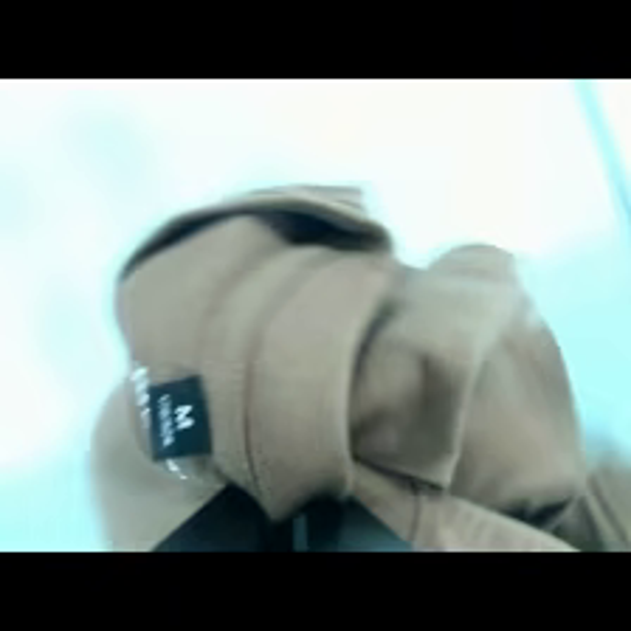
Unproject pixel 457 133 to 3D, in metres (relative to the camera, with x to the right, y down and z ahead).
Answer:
(0.101, -0.119, 0.355)

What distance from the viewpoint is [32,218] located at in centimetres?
39.5

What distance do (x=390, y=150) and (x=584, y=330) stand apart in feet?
0.476

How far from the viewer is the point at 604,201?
34.6 cm

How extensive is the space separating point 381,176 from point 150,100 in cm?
14.1

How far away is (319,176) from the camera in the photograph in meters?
0.371

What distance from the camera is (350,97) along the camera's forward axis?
368 millimetres

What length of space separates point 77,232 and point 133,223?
0.120ft

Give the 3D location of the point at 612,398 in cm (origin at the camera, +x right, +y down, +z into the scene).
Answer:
(18.1, 2.6, 34.5)

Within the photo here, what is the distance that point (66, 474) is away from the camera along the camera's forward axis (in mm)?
410

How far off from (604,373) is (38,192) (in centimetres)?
34.0

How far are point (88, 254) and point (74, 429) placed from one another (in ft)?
0.362

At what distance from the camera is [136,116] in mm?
375

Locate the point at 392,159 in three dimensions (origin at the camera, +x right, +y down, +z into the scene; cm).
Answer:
(6.7, -10.8, 36.4)

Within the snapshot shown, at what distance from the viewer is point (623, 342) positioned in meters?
0.345

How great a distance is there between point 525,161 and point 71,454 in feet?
1.049

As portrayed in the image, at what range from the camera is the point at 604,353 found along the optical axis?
34.7cm

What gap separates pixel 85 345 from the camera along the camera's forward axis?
40.3cm
